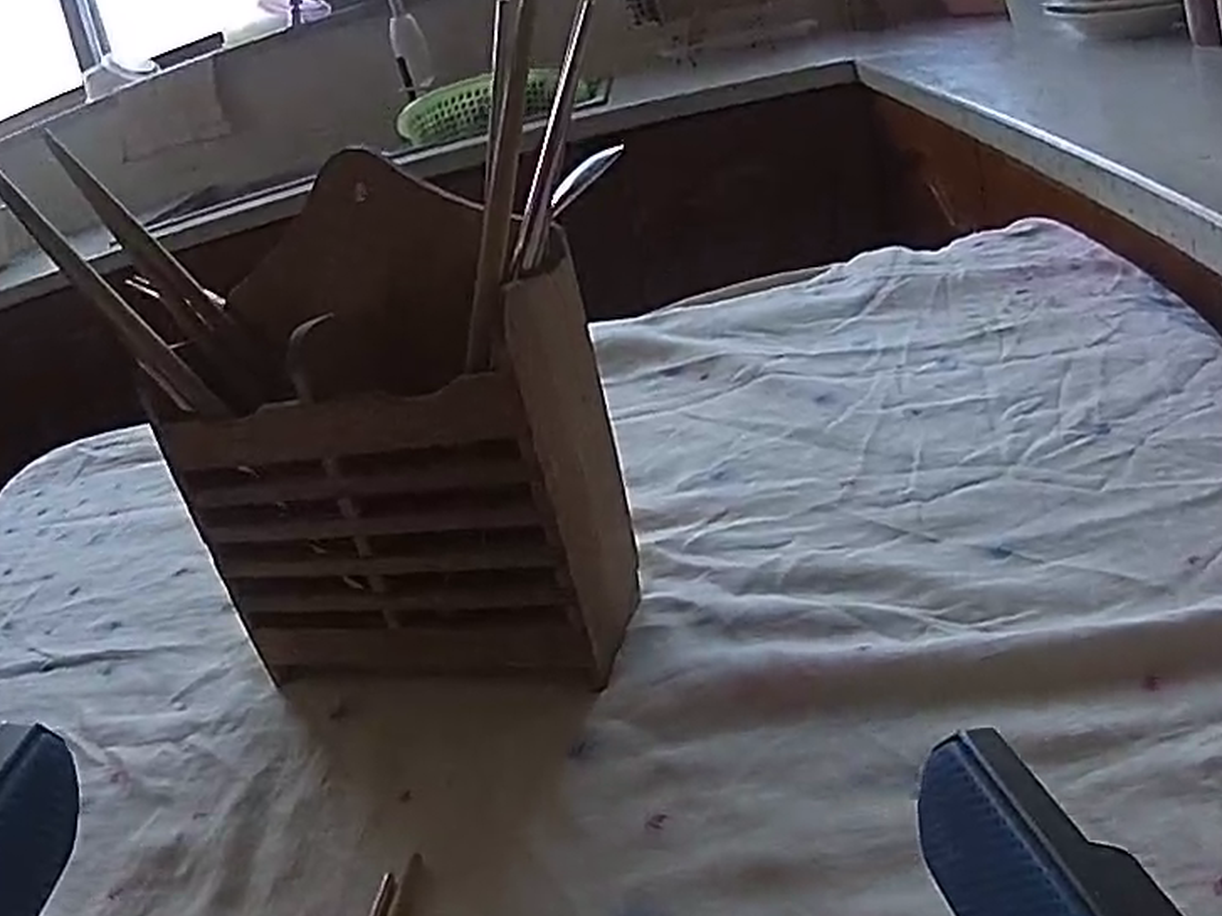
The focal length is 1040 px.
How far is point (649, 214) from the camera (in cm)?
136.7
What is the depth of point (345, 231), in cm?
36.9
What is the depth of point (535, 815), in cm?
29.3
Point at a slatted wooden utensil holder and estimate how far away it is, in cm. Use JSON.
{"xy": [454, 528], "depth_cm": 33.4}
